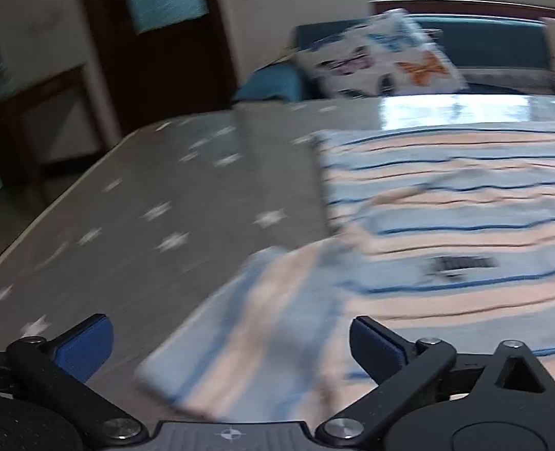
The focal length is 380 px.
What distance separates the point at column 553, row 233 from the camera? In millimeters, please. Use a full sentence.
Measured from the camera, the point at column 553, row 233 is 237 mm away.

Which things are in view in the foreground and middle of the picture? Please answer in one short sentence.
A piece of cloth that looks like a garment, a grey surface and black gripper fingers with blue pads are in view.

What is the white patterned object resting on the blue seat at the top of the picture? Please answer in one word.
Cushion

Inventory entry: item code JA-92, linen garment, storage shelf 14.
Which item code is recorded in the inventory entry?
Item code JA-92

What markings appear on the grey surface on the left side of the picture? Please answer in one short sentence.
The grey surface is marked with scattered pale, star-like shapes.

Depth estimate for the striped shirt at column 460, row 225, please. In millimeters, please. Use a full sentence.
Measured from the camera, the striped shirt at column 460, row 225 is 267 mm away.

